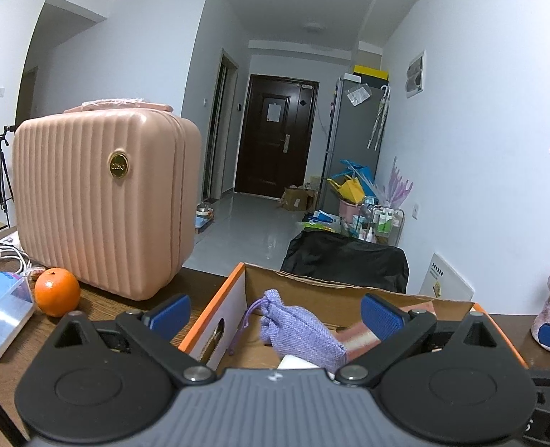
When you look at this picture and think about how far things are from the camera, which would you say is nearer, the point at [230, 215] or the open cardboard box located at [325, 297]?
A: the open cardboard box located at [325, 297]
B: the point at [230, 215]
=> A: the open cardboard box located at [325, 297]
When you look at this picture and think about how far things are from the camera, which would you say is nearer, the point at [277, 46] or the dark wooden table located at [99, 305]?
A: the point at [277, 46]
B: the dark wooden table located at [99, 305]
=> B: the dark wooden table located at [99, 305]
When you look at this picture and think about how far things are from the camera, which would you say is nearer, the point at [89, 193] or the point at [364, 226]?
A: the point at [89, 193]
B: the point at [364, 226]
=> A: the point at [89, 193]
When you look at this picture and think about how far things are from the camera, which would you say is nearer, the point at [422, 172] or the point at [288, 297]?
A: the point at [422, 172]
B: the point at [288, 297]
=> B: the point at [288, 297]
